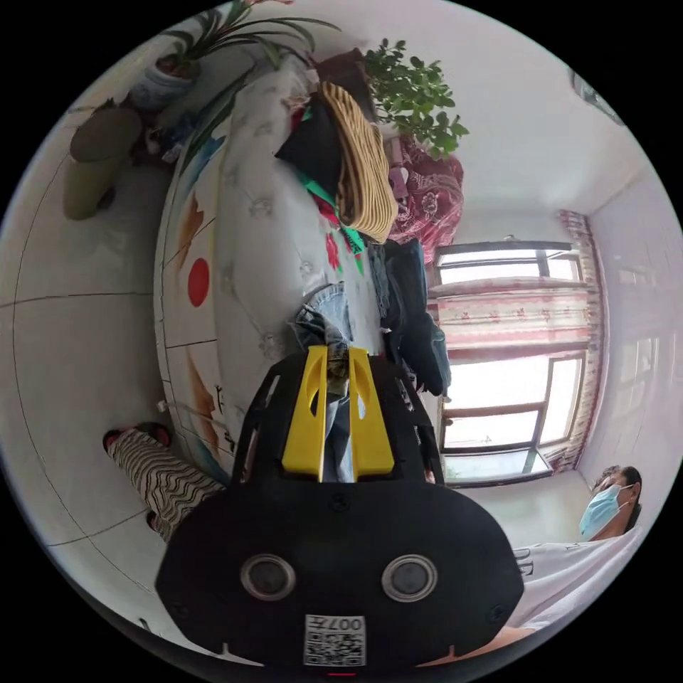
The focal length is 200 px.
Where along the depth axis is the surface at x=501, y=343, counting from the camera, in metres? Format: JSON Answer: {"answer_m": 1.722}
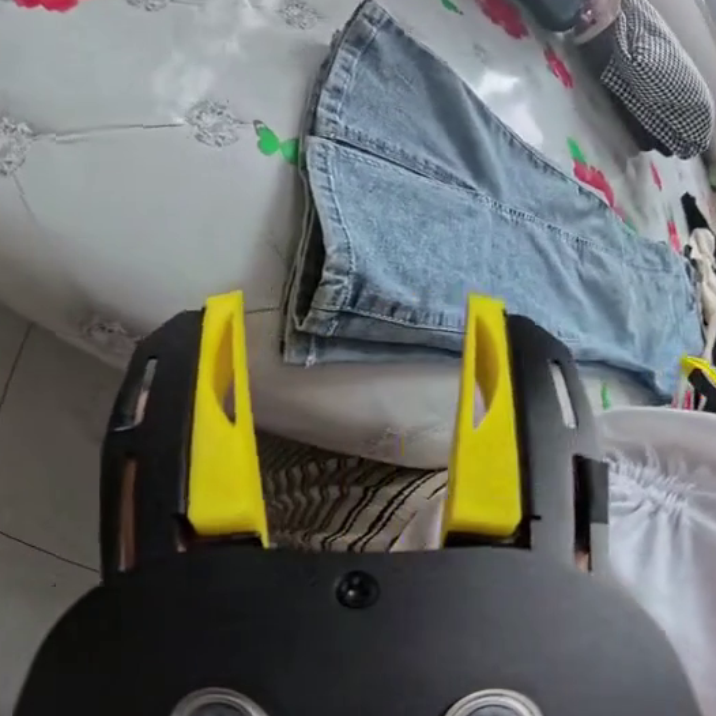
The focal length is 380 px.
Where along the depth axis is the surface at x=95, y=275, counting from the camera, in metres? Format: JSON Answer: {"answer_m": 0.166}
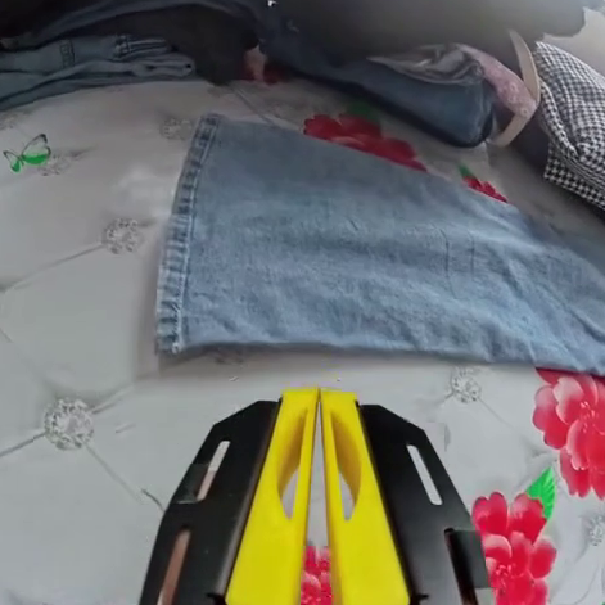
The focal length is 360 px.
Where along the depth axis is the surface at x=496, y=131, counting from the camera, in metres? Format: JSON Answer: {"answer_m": 0.459}
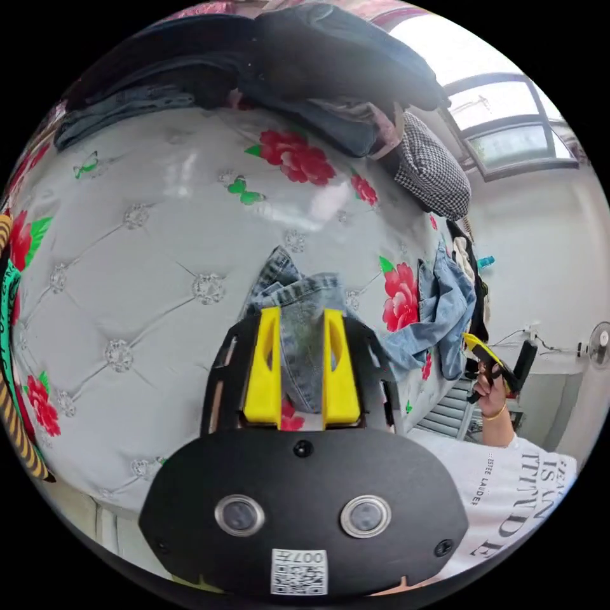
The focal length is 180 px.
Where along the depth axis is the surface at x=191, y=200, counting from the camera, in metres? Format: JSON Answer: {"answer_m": 0.155}
